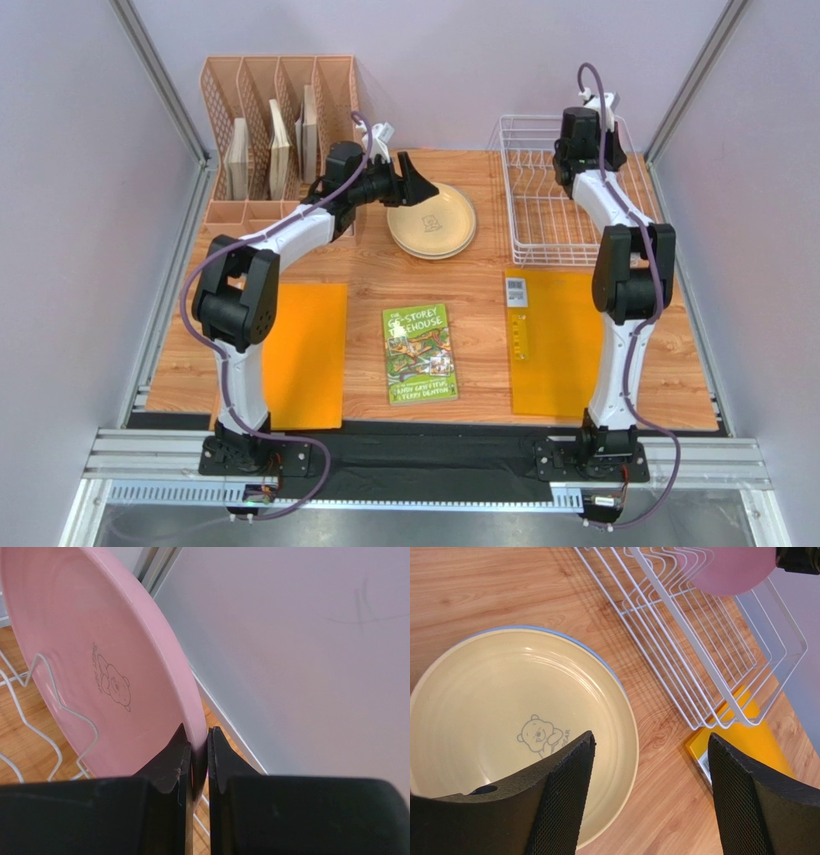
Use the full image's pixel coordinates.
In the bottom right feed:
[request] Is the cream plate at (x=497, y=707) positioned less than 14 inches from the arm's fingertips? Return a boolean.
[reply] True
